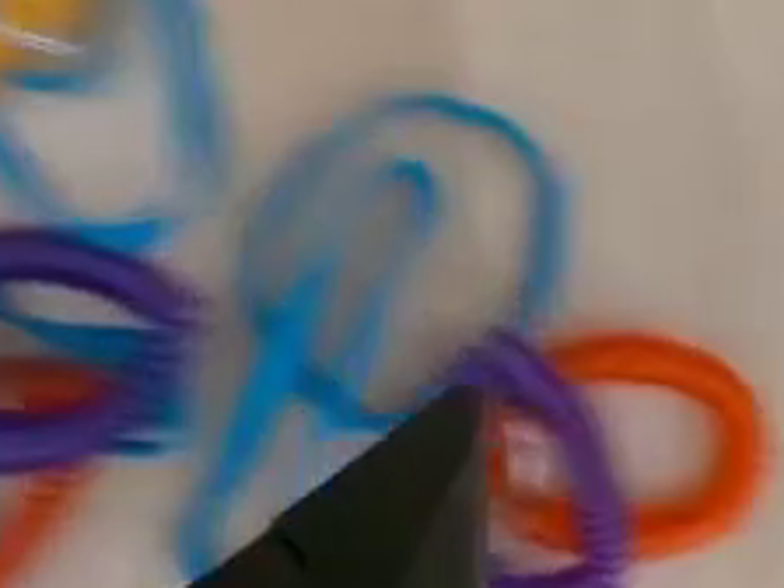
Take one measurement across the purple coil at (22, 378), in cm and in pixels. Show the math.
Actual size ≈ 3.9 cm
Opposite edges: (22, 229), (22, 470)
Apparent size = 470 - 229 = 241 px
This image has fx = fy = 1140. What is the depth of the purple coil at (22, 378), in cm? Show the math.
Distance = focal length · actual size / apparent size = 1140 · 3.9 / 241 = 18.4 cm
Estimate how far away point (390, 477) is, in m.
0.085
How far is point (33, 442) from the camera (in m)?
0.180
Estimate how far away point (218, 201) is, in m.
0.198
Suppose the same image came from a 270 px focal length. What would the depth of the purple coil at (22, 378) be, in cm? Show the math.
Distance = focal length · actual size / apparent size = 270 · 3.9 / 241 = 4.4 cm
